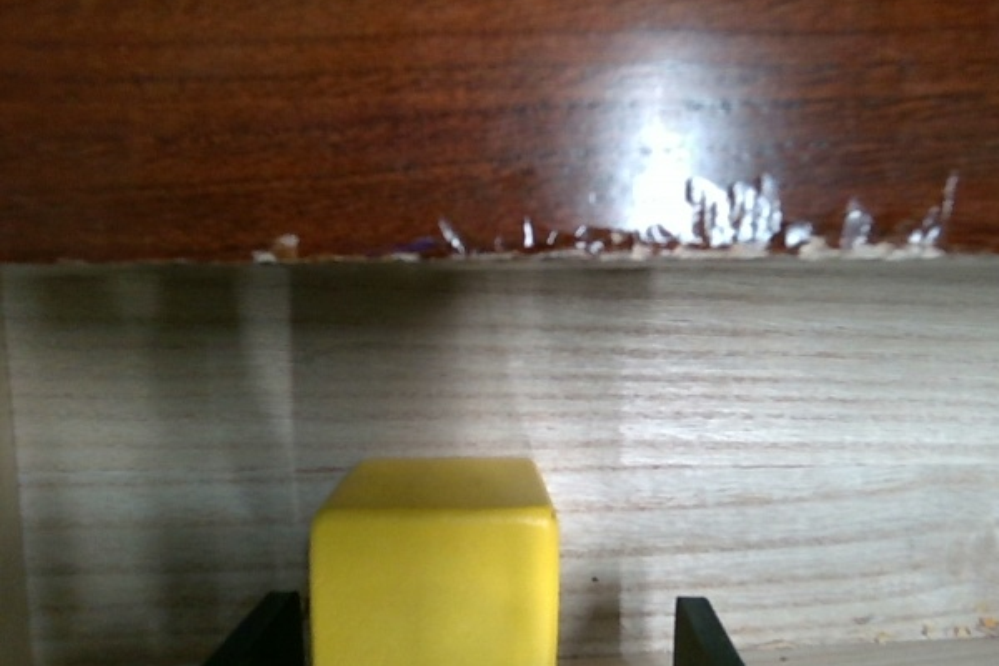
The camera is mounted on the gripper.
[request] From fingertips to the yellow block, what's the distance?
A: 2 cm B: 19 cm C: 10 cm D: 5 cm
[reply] D
